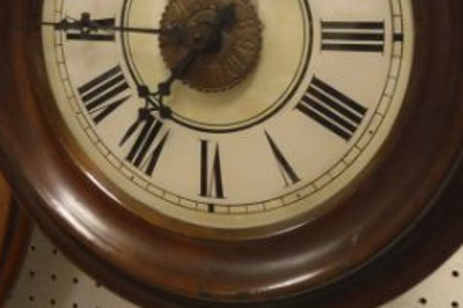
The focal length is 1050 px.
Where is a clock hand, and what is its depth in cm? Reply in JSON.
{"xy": [100, 25], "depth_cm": 56.2}
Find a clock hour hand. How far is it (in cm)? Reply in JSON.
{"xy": [189, 57], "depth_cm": 53.2}
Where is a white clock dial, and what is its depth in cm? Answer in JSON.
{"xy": [248, 20], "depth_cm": 53.0}
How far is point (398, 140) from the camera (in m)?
0.501
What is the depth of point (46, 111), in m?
0.566
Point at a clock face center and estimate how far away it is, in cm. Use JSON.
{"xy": [211, 36], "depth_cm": 52.8}
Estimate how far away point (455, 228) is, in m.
0.505
